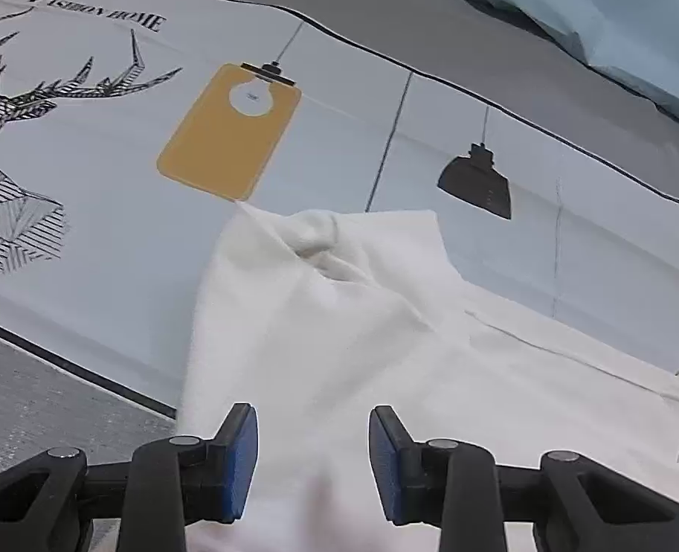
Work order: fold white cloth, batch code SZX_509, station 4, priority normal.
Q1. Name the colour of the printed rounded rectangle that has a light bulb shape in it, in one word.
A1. Yellow

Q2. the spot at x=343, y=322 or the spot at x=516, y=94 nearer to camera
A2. the spot at x=343, y=322

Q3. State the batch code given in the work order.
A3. The batch code is SZX_509.

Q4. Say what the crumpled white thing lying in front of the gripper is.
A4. It is a piece of white fabric, possibly a garment.

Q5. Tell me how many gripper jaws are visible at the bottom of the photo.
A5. Two jaws

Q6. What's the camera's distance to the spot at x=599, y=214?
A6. 41.0 centimetres

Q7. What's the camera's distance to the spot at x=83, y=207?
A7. 29.1 centimetres

